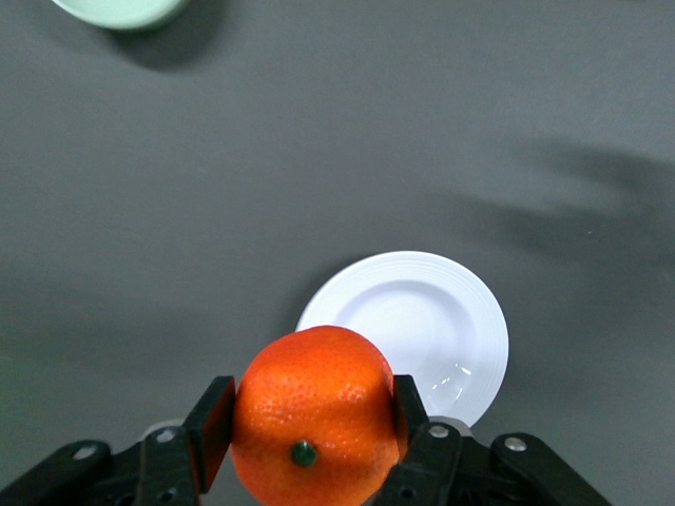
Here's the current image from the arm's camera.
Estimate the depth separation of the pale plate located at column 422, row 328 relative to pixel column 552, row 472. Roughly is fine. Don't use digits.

Three hundred forty-eight millimetres.

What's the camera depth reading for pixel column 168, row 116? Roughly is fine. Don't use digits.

Three hundred eighty-six millimetres.

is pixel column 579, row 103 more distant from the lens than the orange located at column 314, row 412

Yes.

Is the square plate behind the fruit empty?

The plate is round, not square, and the part of it in view is empty.

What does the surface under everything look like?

It is a plain, smooth grey surface with some soft shadows on it.

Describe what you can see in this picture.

A black gripper holds an orange fruit at the bottom of the view, in front of a round white plate. Part of a pale green dish shows at the top left, and everything is over a plain grey surface.

